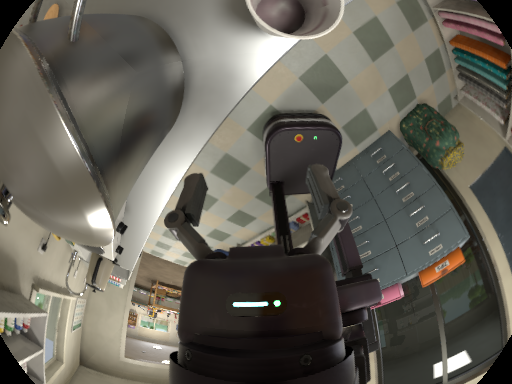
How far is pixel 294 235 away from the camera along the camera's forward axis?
1.973m

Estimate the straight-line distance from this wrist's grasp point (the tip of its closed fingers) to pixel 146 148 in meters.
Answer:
0.110

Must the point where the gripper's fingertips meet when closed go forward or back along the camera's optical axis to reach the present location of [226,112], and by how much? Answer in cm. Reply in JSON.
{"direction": "forward", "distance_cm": 11.7}

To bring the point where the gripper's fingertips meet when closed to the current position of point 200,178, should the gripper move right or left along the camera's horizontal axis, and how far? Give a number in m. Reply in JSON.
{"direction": "left", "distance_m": 0.036}

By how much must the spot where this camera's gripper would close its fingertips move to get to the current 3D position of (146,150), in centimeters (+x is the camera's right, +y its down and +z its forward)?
(-10.5, -2.9, 2.4)

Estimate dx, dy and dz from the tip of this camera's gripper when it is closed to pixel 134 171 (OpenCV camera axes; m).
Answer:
(-0.107, -0.007, 0.010)

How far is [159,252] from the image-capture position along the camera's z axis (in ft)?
8.987

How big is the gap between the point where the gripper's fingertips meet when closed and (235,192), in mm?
1531

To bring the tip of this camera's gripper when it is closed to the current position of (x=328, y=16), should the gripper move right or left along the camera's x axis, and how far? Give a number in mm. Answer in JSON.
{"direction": "right", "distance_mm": 66}

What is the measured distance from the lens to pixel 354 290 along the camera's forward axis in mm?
436

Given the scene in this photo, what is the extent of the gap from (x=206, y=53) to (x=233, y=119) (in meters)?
1.001

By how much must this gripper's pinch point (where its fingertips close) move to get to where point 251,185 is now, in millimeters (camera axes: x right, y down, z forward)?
(-40, -47, 1457)

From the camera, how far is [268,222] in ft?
6.617

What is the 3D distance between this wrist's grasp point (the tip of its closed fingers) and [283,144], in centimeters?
90.0

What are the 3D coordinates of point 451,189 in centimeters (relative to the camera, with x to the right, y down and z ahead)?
(161.0, -2.1, 80.5)

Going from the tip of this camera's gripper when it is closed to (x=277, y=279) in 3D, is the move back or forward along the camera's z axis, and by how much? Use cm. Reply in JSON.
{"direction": "back", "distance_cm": 6.7}

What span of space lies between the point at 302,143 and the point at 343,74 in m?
0.570

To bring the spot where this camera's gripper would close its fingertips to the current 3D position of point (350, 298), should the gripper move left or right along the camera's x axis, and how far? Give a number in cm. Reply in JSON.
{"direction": "right", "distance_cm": 29.1}

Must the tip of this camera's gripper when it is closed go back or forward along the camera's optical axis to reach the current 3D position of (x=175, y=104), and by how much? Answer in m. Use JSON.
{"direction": "forward", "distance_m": 0.064}

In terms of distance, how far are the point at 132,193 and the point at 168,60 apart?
33.1 cm
